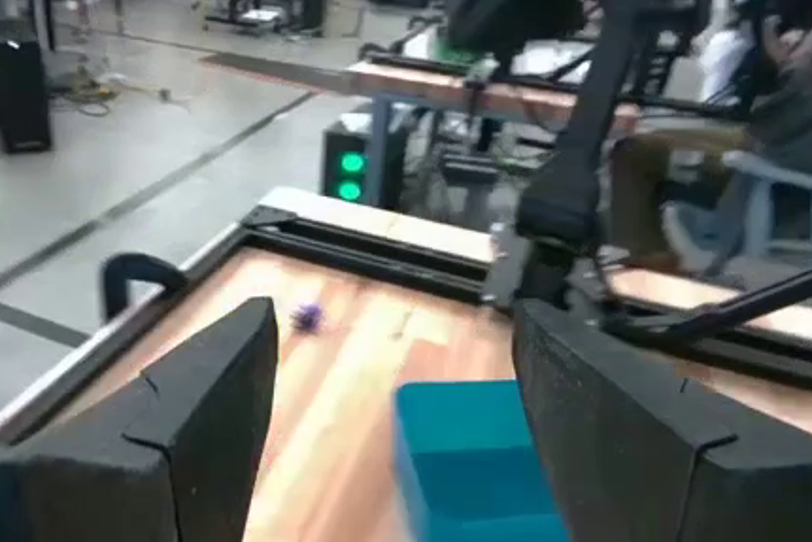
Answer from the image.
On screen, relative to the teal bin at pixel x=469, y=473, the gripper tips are higher.
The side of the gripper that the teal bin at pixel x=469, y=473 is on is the right.
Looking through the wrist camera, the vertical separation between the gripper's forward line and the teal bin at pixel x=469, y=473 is 11.8 inches down.
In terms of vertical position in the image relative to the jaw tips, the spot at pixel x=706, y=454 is further down.
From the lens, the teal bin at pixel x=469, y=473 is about 19.3 inches away.
